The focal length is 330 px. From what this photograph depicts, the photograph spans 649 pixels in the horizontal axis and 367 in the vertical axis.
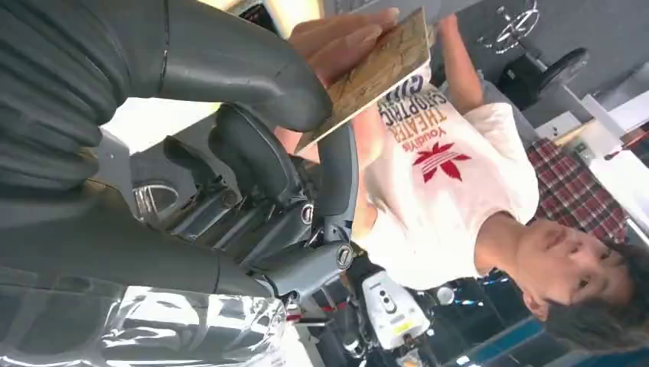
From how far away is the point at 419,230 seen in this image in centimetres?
70.7

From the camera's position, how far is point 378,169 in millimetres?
758

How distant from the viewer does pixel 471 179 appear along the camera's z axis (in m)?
0.72

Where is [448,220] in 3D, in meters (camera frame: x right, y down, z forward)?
(0.259, 0.072, 0.697)

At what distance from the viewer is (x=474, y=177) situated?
2.356ft

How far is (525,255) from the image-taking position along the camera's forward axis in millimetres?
583

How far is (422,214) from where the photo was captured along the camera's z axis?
0.71 meters

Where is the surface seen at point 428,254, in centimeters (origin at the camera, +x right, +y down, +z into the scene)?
(21.7, 14.5, 69.9)

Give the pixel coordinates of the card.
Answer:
(373,70)

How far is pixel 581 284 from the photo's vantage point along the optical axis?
51.6cm

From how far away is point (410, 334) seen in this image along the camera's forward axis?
5.095 ft
